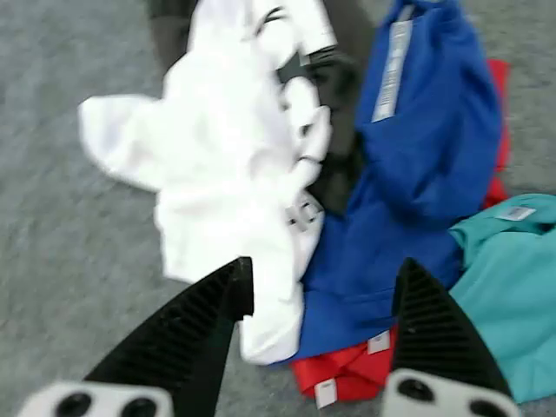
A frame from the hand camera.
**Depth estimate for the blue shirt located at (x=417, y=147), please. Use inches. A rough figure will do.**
approximately 9 inches

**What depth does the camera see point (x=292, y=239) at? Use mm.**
approximately 246 millimetres

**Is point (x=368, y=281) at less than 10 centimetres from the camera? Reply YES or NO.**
NO

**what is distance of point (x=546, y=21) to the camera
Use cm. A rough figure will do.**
approximately 36 centimetres

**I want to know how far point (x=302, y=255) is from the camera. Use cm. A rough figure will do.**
approximately 25 centimetres

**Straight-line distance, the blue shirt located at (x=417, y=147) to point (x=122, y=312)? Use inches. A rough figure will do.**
approximately 9 inches

